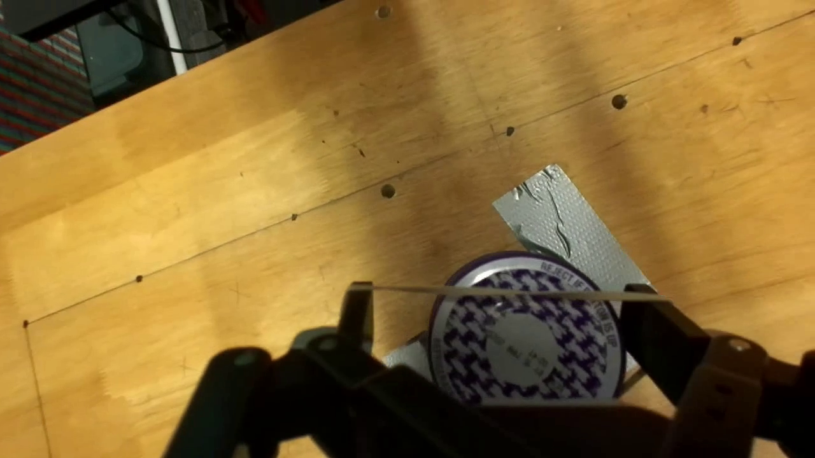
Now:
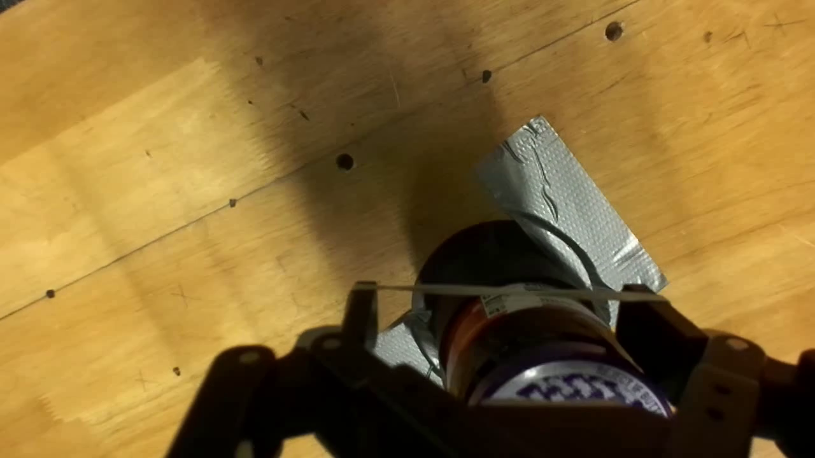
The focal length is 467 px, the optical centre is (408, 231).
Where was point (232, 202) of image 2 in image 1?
[293, 216]
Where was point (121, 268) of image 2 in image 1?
[197, 262]
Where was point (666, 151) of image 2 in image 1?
[673, 202]
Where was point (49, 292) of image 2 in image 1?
[138, 277]
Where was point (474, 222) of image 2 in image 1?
[492, 252]
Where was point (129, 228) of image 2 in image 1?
[212, 231]
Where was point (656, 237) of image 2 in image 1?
[668, 281]
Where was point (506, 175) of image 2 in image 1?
[523, 211]
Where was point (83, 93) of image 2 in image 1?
[209, 129]
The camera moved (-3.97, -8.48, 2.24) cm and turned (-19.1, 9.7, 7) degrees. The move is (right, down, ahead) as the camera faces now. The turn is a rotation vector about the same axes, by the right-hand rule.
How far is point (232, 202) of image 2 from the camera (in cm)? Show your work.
In image 1: (293, 216)
Lens distortion: small
Without the rotation = (293, 216) rotated by (19.1, -9.7, -7) degrees = (182, 68)
Shift in y = 68 - 202 = -134 px
Pixels from centre = 68 - 231 = -163 px
Depth = (focal length · move down - pixels from centre · move ahead) / shift = (467 · (-8.48) - (-163) · 2.24) / (-134) = (-3960.16 - (-365.12)) / (-134) = -3595.04 / (-134) = 26.8 cm
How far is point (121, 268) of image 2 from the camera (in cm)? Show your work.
In image 1: (197, 262)
Lens distortion: small
Without the rotation = (197, 262) rotated by (19.1, -9.7, -7) degrees = (81, 133)
Shift in y = 133 - 268 = -135 px
Pixels from centre = 133 - 231 = -98 px
Depth = (focal length · move down - pixels from centre · move ahead) / shift = (467 · (-8.48) - (-98) · 2.24) / (-135) = (-3960.16 - (-219.52)) / (-135) = -3740.64 / (-135) = 27.7 cm
